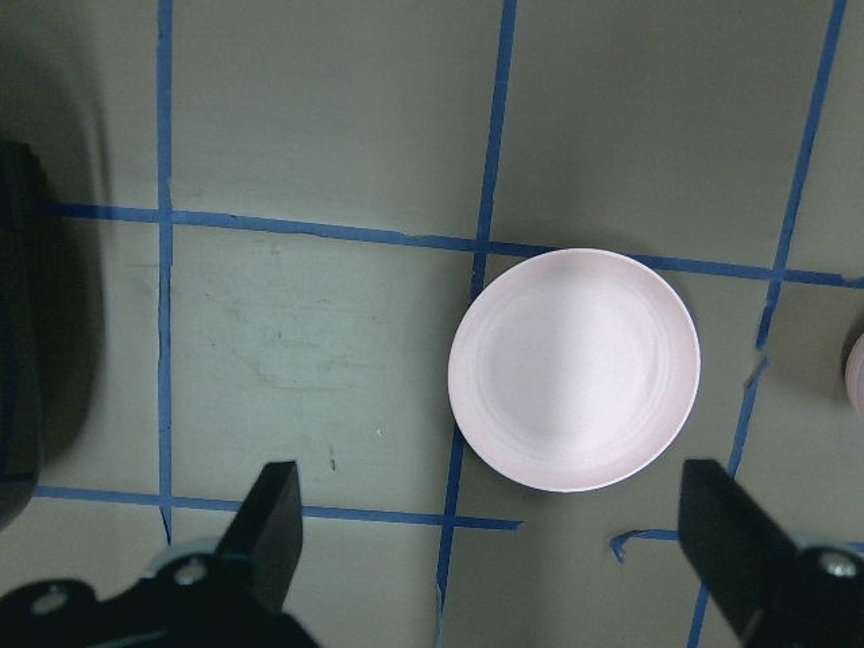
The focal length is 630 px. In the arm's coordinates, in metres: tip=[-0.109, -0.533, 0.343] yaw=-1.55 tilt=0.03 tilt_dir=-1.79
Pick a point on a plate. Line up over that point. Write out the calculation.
Plate: at (574, 365)
Spot straight below the gripper: (454, 277)
Offset right in the picture ≈ 0.096 m
Offset up in the picture ≈ -0.074 m
Picture right, in the arm's axes = (cos(yaw), sin(yaw)) = (cos(-1.55), sin(-1.55)) = (0.021, -1.000)
Picture up, in the arm's axes = (-sin(yaw), cos(yaw)) = (1.000, 0.021)
Move = offset right × picture right + offset up × picture up = 0.096 × (0.021, -1.000) + (-0.074) × (1.000, 0.021) = (-0.072, -0.098) m
New position = tip + move = (-0.109, -0.533) + (-0.072, -0.098) = (-0.181, -0.631) m
Distance to move = √((-0.072)² + (-0.098)²) = 0.122 m
Lined up before the move (within 0.02 m)? 0.122 ≥ 0.02, so no
